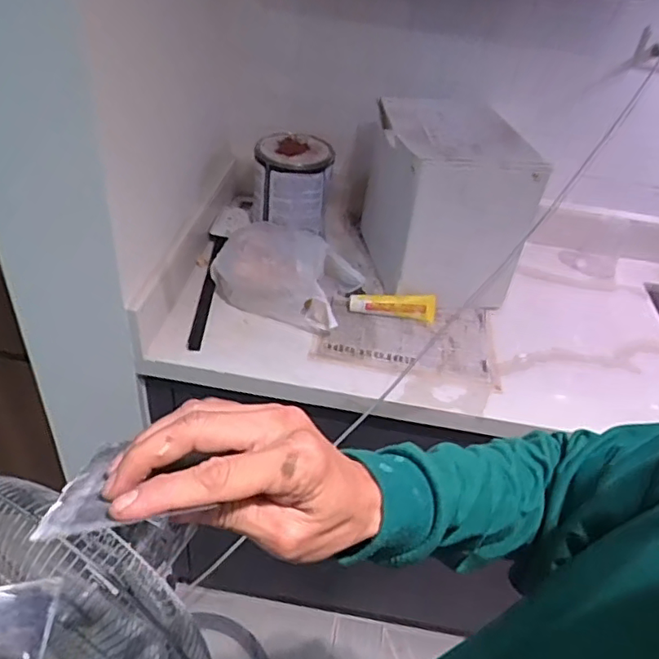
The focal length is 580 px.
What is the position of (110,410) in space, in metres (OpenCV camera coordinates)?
(-0.389, 0.144, 1.025)

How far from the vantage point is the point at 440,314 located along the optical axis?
1.106 meters

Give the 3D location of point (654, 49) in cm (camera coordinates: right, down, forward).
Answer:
(66.1, -57.0, 117.4)

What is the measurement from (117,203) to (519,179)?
76.1cm

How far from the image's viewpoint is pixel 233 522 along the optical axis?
286 mm

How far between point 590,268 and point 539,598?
3.600 feet

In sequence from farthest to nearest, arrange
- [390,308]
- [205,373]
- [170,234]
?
1. [170,234]
2. [390,308]
3. [205,373]

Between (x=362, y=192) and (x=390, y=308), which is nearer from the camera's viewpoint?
(x=390, y=308)

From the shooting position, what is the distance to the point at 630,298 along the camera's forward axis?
1.241 metres

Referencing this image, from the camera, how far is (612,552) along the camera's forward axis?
0.314m

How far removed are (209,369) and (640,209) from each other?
1.011m

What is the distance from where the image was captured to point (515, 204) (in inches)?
39.31

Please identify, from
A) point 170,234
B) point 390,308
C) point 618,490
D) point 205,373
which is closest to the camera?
point 618,490

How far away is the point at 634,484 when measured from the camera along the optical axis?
340mm

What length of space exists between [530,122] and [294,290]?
787mm

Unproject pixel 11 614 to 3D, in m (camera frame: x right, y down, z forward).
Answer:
(-0.129, 0.116, 0.235)

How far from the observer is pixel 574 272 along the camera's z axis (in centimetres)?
127.7

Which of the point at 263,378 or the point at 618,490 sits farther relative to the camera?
the point at 263,378

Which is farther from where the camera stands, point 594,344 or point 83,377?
point 594,344

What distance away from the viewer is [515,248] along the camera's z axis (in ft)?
3.498

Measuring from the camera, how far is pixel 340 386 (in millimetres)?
933

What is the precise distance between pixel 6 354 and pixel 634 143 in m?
1.356

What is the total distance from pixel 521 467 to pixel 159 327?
2.234 feet
